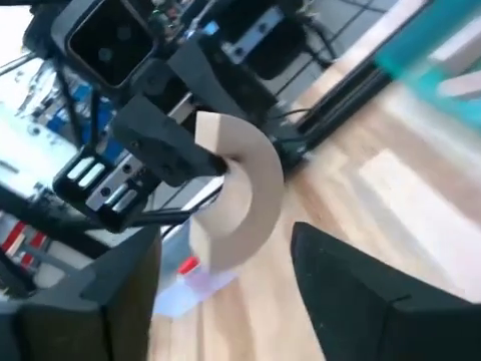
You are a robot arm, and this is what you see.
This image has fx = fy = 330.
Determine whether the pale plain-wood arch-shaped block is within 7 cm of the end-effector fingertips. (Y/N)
Y

